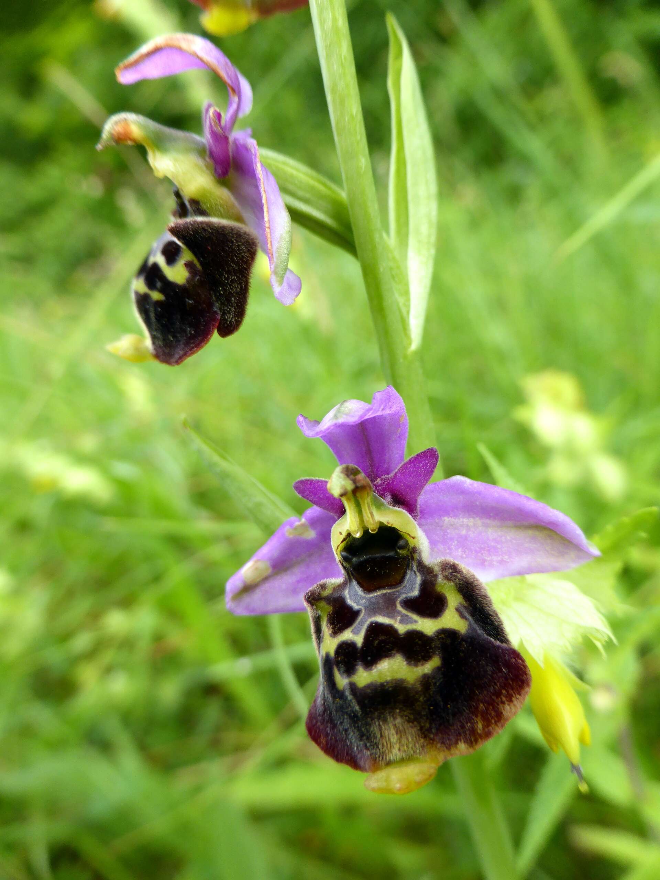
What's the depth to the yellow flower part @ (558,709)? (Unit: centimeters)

6.8 centimeters, roughly.

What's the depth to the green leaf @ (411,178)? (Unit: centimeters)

7.9 centimeters, roughly.

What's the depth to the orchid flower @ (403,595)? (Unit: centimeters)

7.1 centimeters, roughly.

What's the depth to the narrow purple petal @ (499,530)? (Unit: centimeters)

7.0 centimeters, roughly.

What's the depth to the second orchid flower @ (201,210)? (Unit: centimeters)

7.5 centimeters, roughly.

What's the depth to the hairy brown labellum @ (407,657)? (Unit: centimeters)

6.7 centimeters, roughly.

